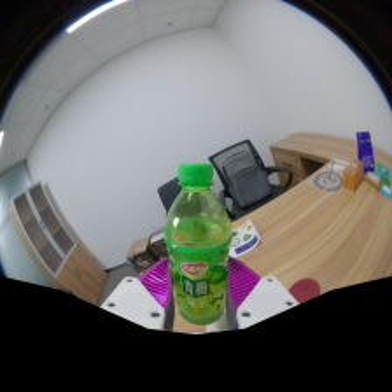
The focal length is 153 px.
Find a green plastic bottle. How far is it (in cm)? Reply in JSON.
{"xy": [198, 249], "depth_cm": 9.0}
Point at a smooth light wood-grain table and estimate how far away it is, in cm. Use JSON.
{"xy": [316, 219], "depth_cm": 38.5}
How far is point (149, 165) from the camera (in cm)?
154.4
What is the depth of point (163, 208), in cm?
172.5
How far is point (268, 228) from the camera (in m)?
0.485
